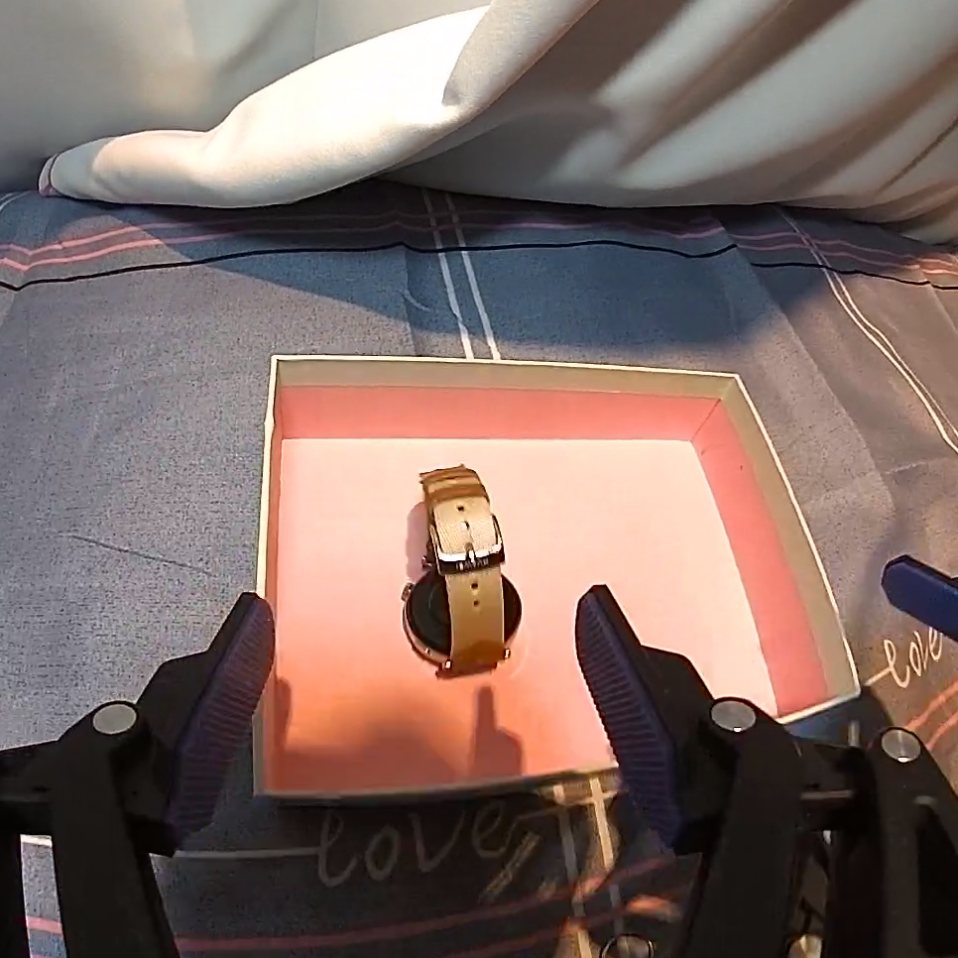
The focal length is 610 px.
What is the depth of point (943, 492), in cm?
25.8
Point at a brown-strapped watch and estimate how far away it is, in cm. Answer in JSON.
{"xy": [462, 613], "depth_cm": 17.4}
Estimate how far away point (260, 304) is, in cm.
28.9
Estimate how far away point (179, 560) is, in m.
0.208
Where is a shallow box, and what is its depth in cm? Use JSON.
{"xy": [644, 483], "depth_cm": 26.0}
